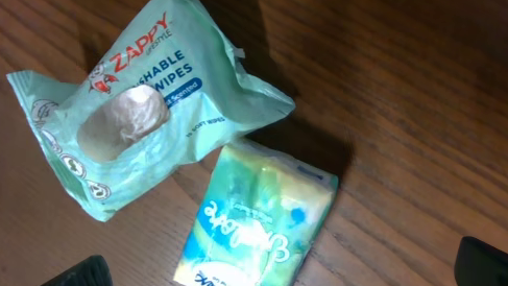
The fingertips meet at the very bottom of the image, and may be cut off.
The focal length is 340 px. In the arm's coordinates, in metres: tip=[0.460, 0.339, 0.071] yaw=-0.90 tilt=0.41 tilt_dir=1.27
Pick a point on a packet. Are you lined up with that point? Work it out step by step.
Packet: pixel (168, 97)
Where the gripper would land: (300, 226)
Gap right in the picture ≈ -0.051 m
Gap up in the picture ≈ 0.052 m
Picture right, in the arm's axes = (cos(yaw), sin(yaw)) = (cos(-0.90), sin(-0.90)) = (0.622, -0.783)
Picture up, in the arm's axes = (-sin(yaw), cos(yaw)) = (0.783, 0.622)
Move = gap right × picture right + gap up × picture up = -0.051 × (0.622, -0.783) + 0.052 × (0.783, 0.622) = (0.009, 0.072) m
Target = tip + move = (0.460, 0.339) + (0.009, 0.072) = (0.469, 0.411) m
Length of the move = √(0.009² + 0.072²) = 0.073 m
Lined up (within 0.02 m)? 0.073 ≥ 0.02, so no
